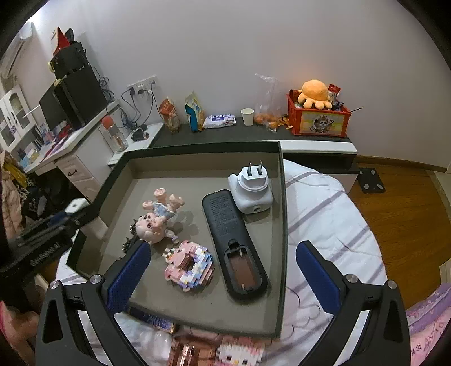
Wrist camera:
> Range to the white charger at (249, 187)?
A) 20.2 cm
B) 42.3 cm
A
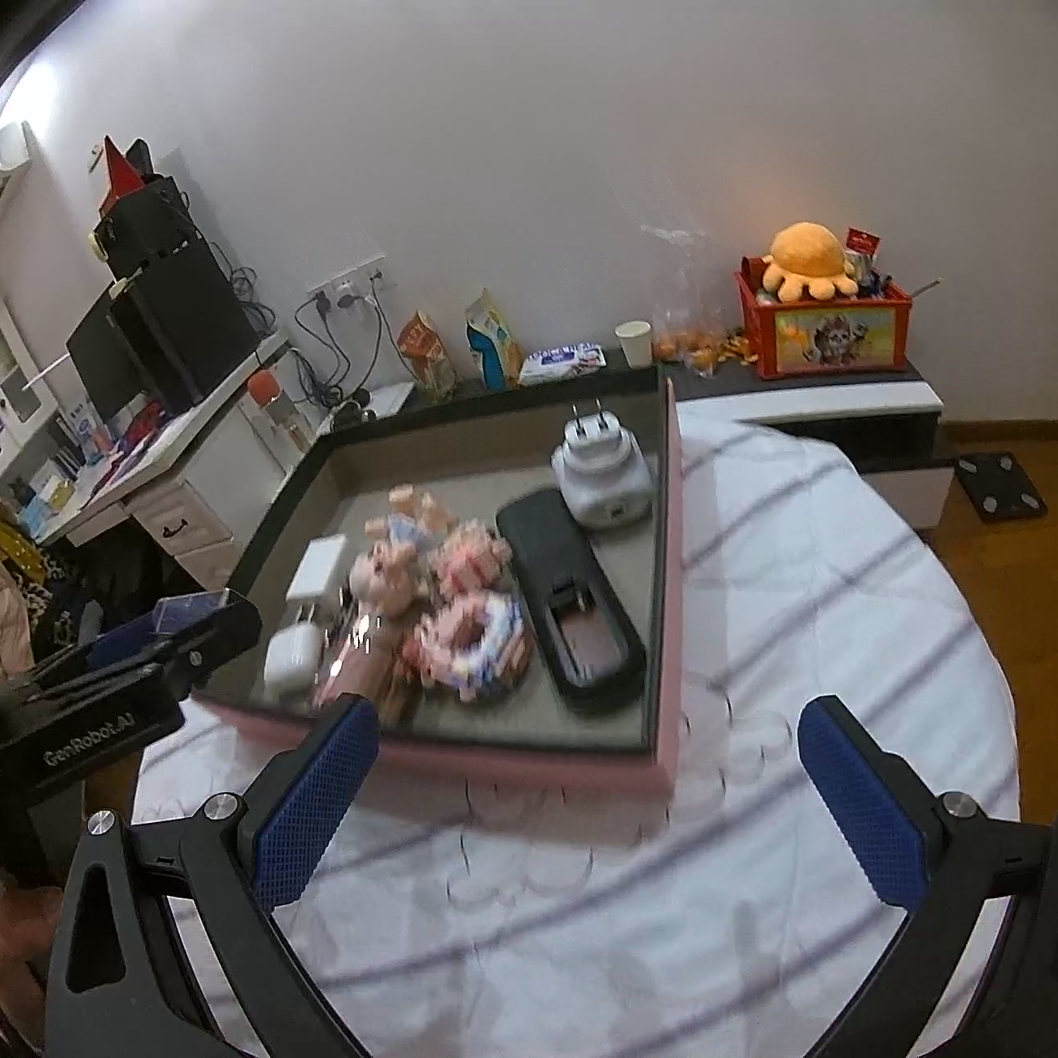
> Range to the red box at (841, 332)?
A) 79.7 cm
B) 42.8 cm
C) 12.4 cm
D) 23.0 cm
A
